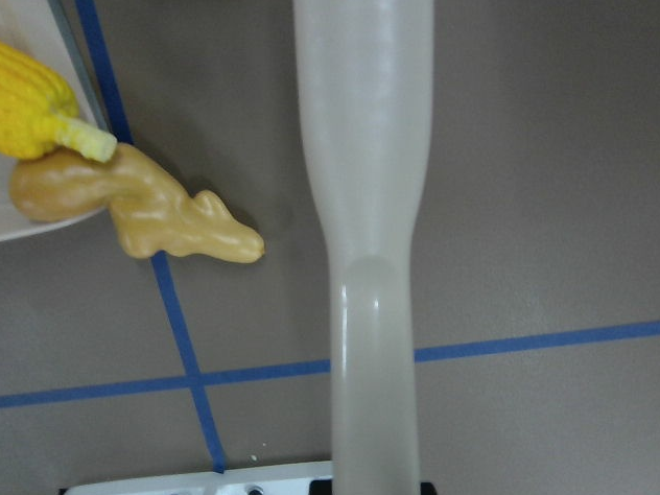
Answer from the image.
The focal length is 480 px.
- Distance, the surface at [229, 403] to the surface at [195, 61]? Measure in inches. A rough figure will do.
- 9 in
- how far is it the surface at [480, 363] to the surface at [140, 195]
Measure in inches. A rough figure will do.
- 9 in
- Looking at this photo, what's the depth of the surface at [140, 195]? Measure in inches. A rough figure will do.
- 10 in
- Pick the nearer of the surface at [480, 363] and the surface at [367, 398].
- the surface at [367, 398]
- How far is the surface at [471, 366] located from the surface at [305, 190]? Measure in inches. A rough figure will do.
- 6 in
- Do you think the surface at [305, 190] or the surface at [229, 403] is closer to the camera?
- the surface at [305, 190]
- I want to know how far the surface at [471, 366] is from the camera. Measure in inches. A rough figure will do.
- 12 in
